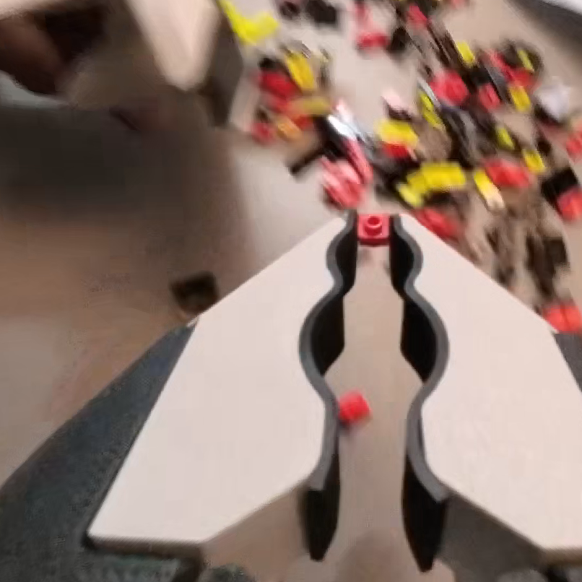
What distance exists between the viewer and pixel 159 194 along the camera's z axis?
0.259m

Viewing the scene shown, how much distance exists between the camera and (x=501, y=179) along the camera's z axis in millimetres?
244

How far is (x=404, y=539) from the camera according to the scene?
7.70 inches

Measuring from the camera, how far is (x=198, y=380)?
0.088 meters

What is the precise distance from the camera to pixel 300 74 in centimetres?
27.2
